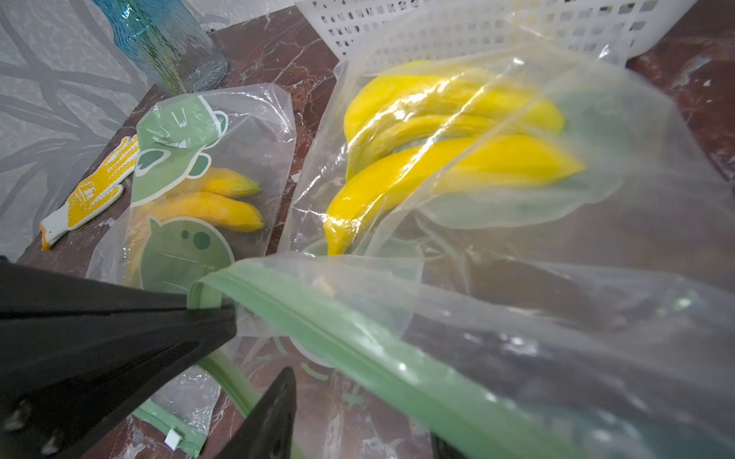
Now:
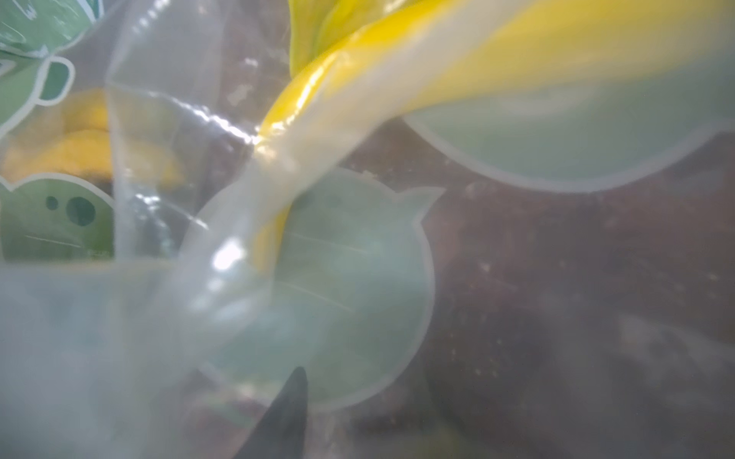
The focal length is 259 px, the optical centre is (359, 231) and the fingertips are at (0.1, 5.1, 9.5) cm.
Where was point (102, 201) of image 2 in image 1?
[215, 235]
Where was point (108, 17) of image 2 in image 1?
[233, 132]
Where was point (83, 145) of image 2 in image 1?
[207, 202]
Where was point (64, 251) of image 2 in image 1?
[186, 264]
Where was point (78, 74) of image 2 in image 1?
[212, 162]
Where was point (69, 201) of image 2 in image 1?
[195, 234]
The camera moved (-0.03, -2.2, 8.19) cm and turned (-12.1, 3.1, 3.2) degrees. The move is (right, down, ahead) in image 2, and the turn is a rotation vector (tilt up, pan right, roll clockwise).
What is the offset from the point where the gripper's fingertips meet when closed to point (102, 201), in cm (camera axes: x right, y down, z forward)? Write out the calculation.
In image 1: (215, 235)
Lens distortion: small
With the camera's turn undone = (215, 235) rotated by (12.1, -3.1, -3.2) degrees = (192, 188)
Disparity in x = 192 - 102 = 90 px
Pixels from centre = 192 - 359 = -167 px
Depth = (focal length * move right - pixels from centre * move ahead) / disparity = (259 * (-0.03) - (-167) * 8.19) / 90 = (-7.77 - (-1367.73)) / 90 = 1359.96 / 90 = 15.1 cm
Right of the camera = (x - centre x) * depth / focal length = (102 - 359) * 15.1 / 259 = -15.0 cm
Down from the camera = (y - centre y) * depth / focal length = (201 - 231) * 15.1 / 259 = -1.7 cm
From the fingertips = (right, down, depth) - fingertips = (-15.0, -1.7, 15.1) - (0.1, 5.1, 9.5) = (-15.1, -6.8, 5.6) cm
If I closed now, would that point be between the fingertips? no
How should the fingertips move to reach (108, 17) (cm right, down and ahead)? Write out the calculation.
In image 1: (233, 132)
Lens distortion: small
With the camera's turn undone = (233, 132) rotated by (12.1, -3.1, -3.2) degrees = (192, 67)
Disparity in x = 192 - 108 = 84 px
Pixels from centre = 192 - 359 = -167 px
Depth = (focal length * move right - pixels from centre * move ahead) / disparity = (259 * (-0.03) - (-167) * 8.19) / 84 = (-7.77 - (-1367.73)) / 84 = 1359.96 / 84 = 16.2 cm
Right of the camera ≈ -15.7 cm
Down from the camera ≈ -12.5 cm
From the fingertips = (right, down, depth) - fingertips = (-15.7, -12.5, 16.2) - (0.1, 5.1, 9.5) = (-15.8, -17.6, 6.7) cm
If I closed now, would that point be between the fingertips? no
